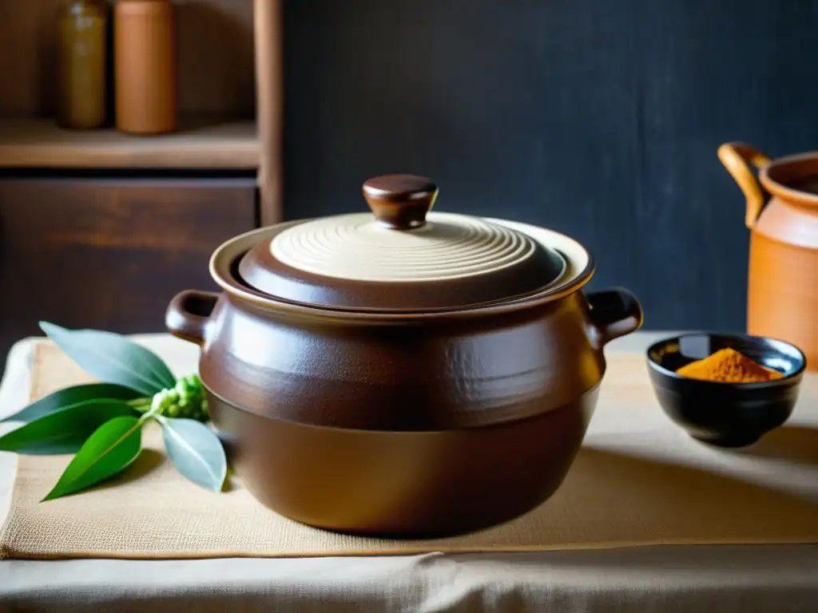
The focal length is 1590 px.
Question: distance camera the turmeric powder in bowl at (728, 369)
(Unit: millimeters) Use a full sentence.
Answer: In camera coordinates, the turmeric powder in bowl at (728, 369) has a depth of 1054 millimeters.

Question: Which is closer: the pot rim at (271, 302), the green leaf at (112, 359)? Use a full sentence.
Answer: Comparing the pot rim at (271, 302) and the green leaf at (112, 359), the smaller distance from the camera belongs to the pot rim.

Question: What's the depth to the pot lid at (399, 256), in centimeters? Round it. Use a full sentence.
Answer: The estimated depth of the pot lid at (399, 256) from the camera is 92 centimeters.

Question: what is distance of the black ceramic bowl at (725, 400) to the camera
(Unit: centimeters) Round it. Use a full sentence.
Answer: The camera sees the black ceramic bowl at (725, 400) at a depth of 102 centimeters.

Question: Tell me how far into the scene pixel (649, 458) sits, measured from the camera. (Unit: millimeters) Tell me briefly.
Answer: The z-distance from the camera to pixel (649, 458) is 1031 millimeters.

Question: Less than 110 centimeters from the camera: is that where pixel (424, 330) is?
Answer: yes

